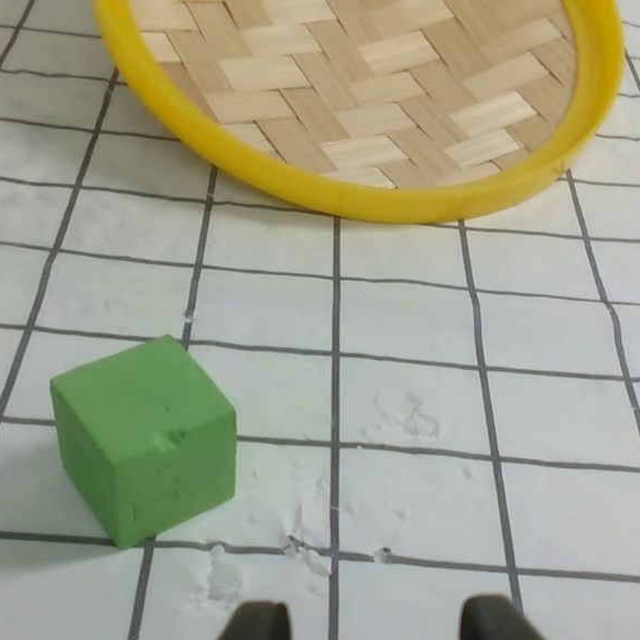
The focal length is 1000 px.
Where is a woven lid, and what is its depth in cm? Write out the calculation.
Location: (393, 91)
Edges: (185, 94), (572, 94)
Span in pixels = 572 - 185 = 387 px
True span ~ 15.4 cm
Distance from the camera = focal length * true span / span in pixels = 1000 * 15.4 / 387 = 39.8 cm
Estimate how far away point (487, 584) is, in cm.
26.0
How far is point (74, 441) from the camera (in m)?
0.25
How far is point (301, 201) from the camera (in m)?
0.36
